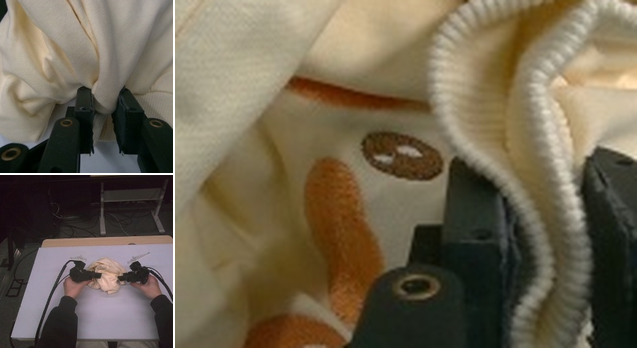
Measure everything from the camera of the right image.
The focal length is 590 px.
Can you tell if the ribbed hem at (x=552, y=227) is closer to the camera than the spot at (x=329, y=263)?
yes
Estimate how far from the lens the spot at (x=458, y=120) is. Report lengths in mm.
92 mm
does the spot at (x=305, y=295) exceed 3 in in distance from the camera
yes
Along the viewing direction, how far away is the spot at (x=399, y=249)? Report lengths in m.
0.119 m
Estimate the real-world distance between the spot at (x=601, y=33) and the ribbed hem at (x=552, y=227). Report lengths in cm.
3.4 cm
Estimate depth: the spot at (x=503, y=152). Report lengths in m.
0.093 m
